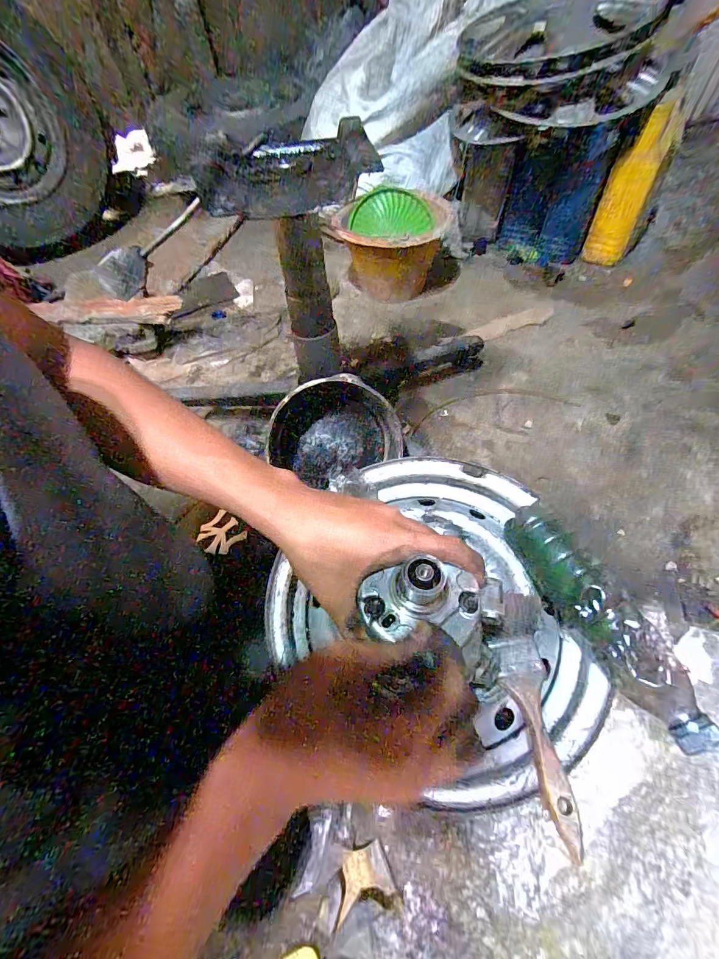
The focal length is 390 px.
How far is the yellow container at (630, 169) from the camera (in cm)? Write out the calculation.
Opposite edges: (678, 85), (601, 266)
Actual span: about 47.4 cm
Span in pixels = sqrt((678 - 601)^2 + (266 - 85)^2) = 197 px
Depth = focal length * actual span / span in pixels = 390 * 47.4 / 197 = 93.8 cm
